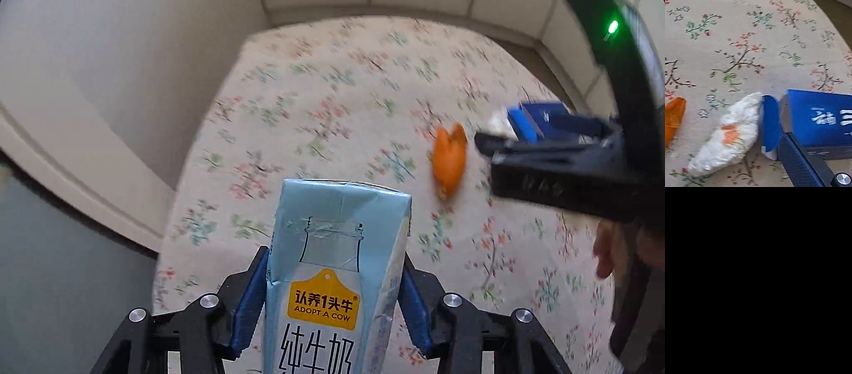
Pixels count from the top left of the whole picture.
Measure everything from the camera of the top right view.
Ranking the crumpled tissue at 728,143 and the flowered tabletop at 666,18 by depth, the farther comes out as the flowered tabletop.
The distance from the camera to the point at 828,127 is 19.1 centimeters.
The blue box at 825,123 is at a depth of 19.2 centimeters.
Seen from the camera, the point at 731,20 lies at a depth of 25.6 centimeters.
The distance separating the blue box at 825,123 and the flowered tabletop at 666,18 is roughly 21.6 centimeters.
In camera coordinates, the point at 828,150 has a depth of 19.3 centimeters.
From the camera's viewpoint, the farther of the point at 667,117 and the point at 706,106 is the point at 706,106.
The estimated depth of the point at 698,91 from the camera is 20.7 centimeters.
